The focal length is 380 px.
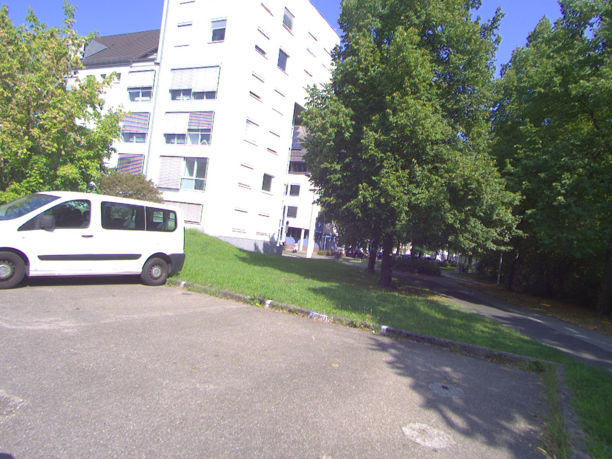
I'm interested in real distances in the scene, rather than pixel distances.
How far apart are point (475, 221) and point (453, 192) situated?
1774mm

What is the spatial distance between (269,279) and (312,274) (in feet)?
13.7

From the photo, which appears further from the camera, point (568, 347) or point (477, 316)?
point (477, 316)

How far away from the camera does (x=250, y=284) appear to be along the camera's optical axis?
33.4ft

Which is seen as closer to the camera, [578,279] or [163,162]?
[578,279]

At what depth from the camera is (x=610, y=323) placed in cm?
1219

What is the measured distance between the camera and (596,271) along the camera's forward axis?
16486mm

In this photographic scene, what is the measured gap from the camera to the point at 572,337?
883 cm

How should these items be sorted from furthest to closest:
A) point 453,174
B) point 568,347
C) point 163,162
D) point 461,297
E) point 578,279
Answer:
point 163,162 > point 578,279 > point 461,297 > point 453,174 > point 568,347

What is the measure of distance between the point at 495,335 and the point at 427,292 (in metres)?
8.13

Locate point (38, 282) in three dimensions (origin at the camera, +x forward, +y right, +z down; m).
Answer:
(7.89, -5.46, 1.05)

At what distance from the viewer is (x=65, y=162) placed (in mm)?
15639

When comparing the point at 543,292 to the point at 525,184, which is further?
the point at 543,292

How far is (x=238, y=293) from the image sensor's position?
857 cm

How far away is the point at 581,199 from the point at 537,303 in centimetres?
608

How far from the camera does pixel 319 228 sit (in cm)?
5732

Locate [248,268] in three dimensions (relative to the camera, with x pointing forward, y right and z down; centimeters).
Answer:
(1517, -227, 151)

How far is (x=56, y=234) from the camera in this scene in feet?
24.1

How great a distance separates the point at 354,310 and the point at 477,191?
208 inches

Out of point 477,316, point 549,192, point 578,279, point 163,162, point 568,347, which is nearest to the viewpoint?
point 568,347

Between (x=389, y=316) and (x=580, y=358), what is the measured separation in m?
3.59

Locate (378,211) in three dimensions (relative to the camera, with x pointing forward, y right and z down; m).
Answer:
(11.31, 2.19, -0.51)

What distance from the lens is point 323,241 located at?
58225mm
